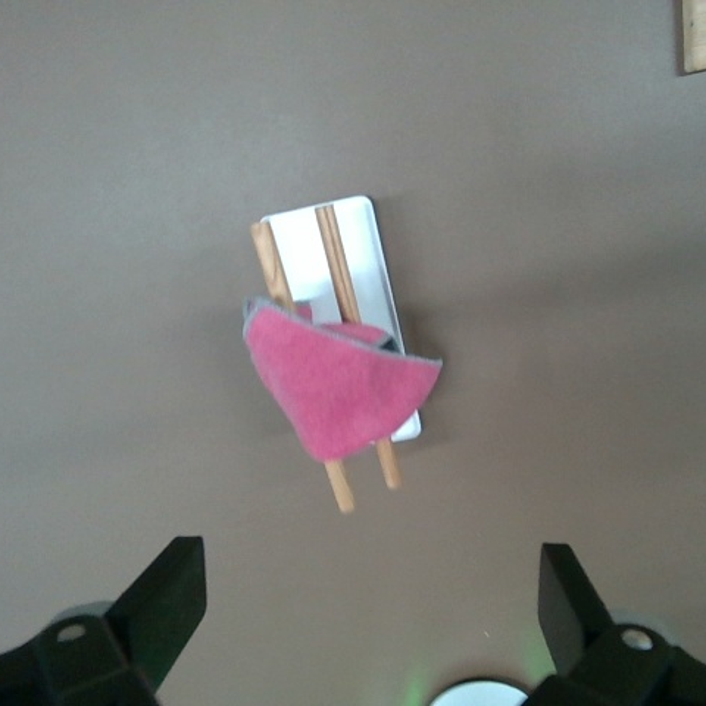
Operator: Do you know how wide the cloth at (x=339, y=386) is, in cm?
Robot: 9.2 centimetres
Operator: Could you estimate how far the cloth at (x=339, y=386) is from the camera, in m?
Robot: 0.425 metres
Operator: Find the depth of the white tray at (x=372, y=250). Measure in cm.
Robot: 52.5 centimetres
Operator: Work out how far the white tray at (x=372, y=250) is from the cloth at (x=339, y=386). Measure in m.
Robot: 0.157 metres
